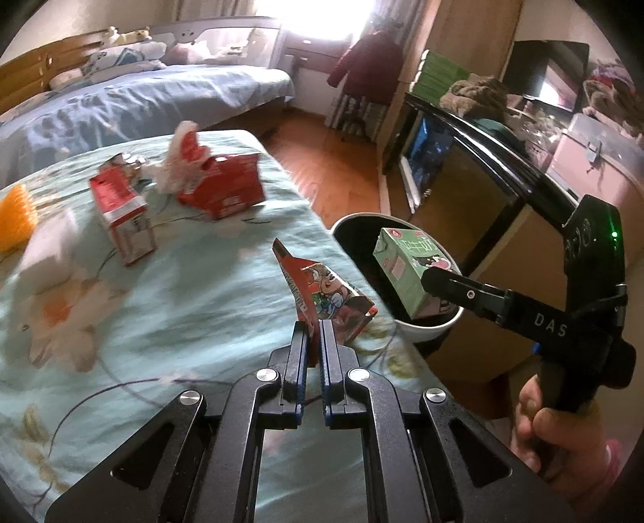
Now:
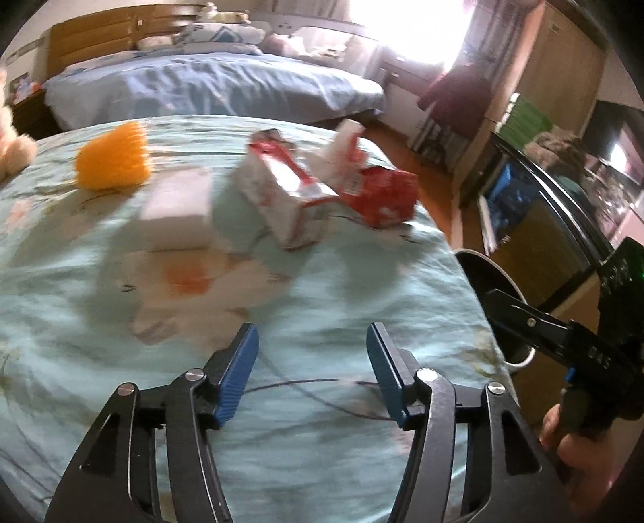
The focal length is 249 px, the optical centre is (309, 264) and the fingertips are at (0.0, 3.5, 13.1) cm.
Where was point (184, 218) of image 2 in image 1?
[42, 262]
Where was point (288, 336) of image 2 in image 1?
[121, 344]
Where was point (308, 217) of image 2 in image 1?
[130, 232]
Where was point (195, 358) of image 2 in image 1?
[62, 372]
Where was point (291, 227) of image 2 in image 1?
[117, 245]
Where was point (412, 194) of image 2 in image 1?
[251, 174]
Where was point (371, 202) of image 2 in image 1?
[207, 195]
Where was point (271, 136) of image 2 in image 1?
[115, 162]
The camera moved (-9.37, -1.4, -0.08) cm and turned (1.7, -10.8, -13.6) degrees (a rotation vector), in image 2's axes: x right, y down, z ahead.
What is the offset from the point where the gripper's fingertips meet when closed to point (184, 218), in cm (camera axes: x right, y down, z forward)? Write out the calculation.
Same point in image 1: (42, 262)
Lens distortion: too large to triangulate
Depth ≈ 14.2 cm
Right of the camera ≈ -8.0 cm
Down from the camera ≈ -2.9 cm
From the fingertips = (right, down, depth) - fingertips = (-8.0, -2.9, 14.2) - (0.0, 3.5, 13.1) = (-8.0, -6.4, 1.1) cm
Would closing now pinch that exact spot? no
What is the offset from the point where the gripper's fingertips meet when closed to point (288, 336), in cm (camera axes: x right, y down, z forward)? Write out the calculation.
Same point in image 1: (121, 344)
Lens distortion: too large to triangulate
Depth ≈ 14.1 cm
Right of the camera = (x - centre x) · depth / focal length = (288 - 309) · 14.1 / 249 = -1.2 cm
Down from the camera = (y - centre y) · depth / focal length = (336 - 264) · 14.1 / 249 = 4.1 cm
From the fingertips = (right, down, depth) - fingertips = (-1.2, 4.1, 14.1) - (0.0, 3.5, 13.1) = (-1.2, 0.6, 1.0) cm
Would closing now pinch that exact spot? maybe
